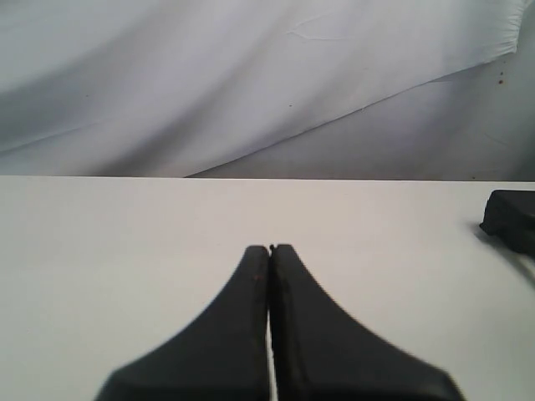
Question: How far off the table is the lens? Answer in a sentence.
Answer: It's 28.7 centimetres up.

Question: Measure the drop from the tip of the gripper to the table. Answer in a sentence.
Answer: I'd estimate 21.0 centimetres.

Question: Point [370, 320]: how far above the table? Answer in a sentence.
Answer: It's 0.0 centimetres up.

